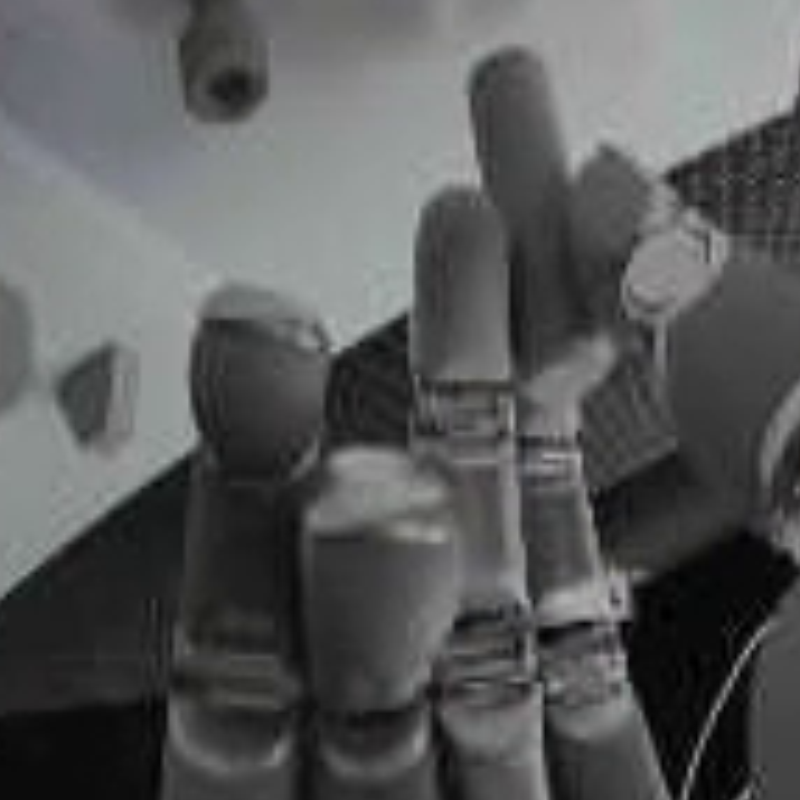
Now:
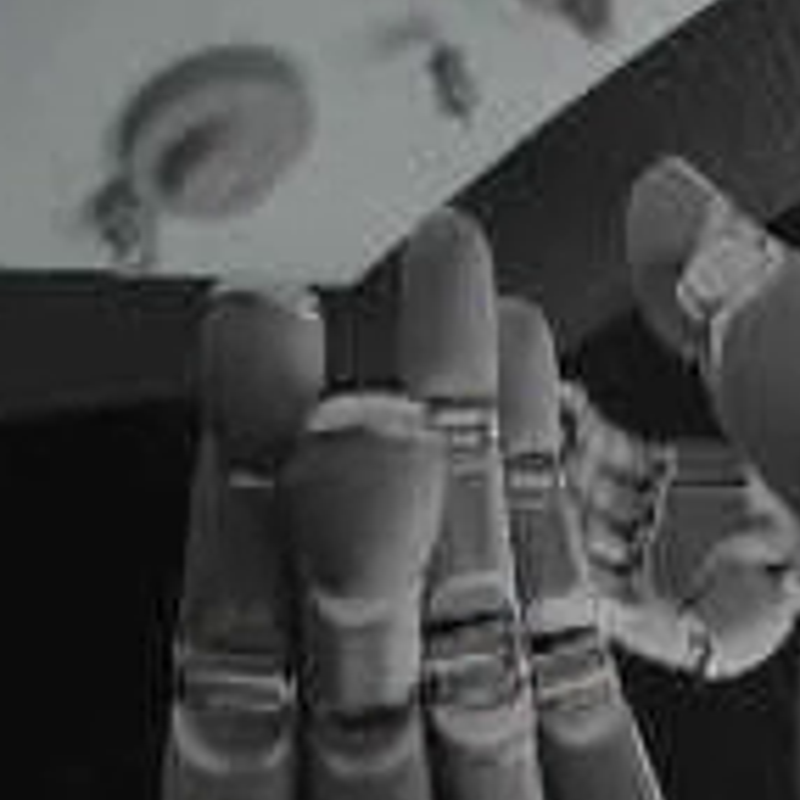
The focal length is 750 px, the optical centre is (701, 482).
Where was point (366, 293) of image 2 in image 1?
out of view
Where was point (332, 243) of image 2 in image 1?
out of view
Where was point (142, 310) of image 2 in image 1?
out of view
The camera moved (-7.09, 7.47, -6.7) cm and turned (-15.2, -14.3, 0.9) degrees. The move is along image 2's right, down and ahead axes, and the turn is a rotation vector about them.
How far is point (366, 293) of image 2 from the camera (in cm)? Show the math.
Same point in image 1: out of view, so can't triangulate
Depth by eye ≈ 38.5 cm
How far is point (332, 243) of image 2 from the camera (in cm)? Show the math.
Same point in image 1: out of view, so can't triangulate
Depth by eye ≈ 31.6 cm
